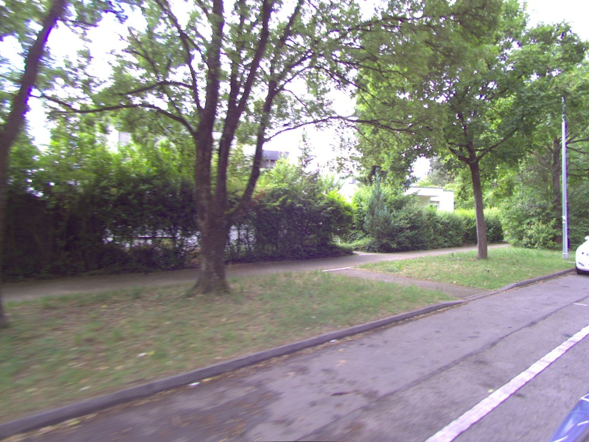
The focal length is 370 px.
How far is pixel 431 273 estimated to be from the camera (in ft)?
31.5

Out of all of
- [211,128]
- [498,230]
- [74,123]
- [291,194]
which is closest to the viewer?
[211,128]

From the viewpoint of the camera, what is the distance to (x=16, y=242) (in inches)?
377

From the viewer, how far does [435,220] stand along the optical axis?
19.9 metres

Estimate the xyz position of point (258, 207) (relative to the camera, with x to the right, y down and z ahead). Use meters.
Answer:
(-1.20, -0.43, 12.32)

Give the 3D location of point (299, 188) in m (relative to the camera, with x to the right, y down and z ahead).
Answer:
(0.20, -1.18, 13.57)

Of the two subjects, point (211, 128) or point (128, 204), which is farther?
point (128, 204)

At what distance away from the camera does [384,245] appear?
16.6m

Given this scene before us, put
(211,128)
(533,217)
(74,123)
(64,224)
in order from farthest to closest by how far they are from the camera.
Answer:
(533,217) → (64,224) → (74,123) → (211,128)

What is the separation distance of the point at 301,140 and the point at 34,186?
8.68 m

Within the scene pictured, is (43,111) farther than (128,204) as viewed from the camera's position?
No

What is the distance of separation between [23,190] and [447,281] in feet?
32.5

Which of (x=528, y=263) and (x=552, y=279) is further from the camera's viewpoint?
(x=528, y=263)

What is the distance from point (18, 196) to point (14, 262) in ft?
5.61

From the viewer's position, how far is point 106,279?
28.3 ft

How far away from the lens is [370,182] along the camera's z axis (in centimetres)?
1986

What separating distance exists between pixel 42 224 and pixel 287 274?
21.3 feet

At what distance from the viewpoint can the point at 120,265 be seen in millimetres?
9909

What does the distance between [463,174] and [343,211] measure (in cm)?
494

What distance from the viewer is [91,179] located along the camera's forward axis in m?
8.69

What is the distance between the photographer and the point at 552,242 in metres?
16.5

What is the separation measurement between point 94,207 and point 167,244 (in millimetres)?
2994

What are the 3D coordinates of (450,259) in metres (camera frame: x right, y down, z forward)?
(5.02, 1.20, 11.67)
